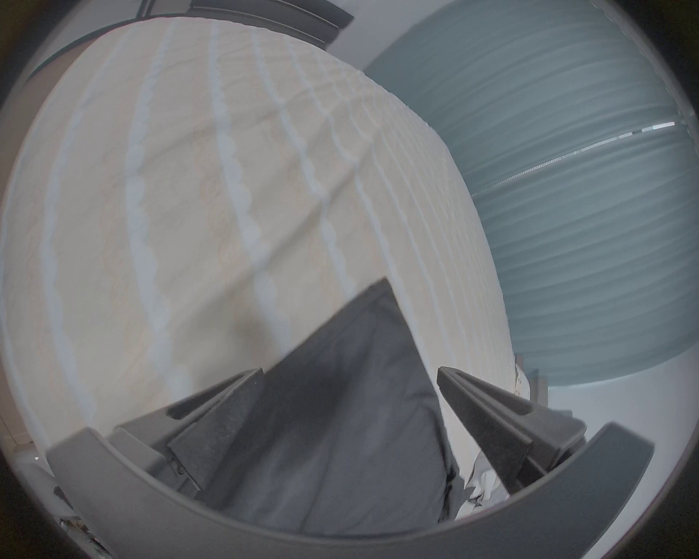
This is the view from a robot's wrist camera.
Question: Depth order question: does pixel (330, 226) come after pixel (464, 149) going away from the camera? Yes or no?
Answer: no

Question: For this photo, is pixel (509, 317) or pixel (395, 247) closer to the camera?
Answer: pixel (395, 247)

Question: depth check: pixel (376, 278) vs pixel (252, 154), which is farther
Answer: pixel (376, 278)

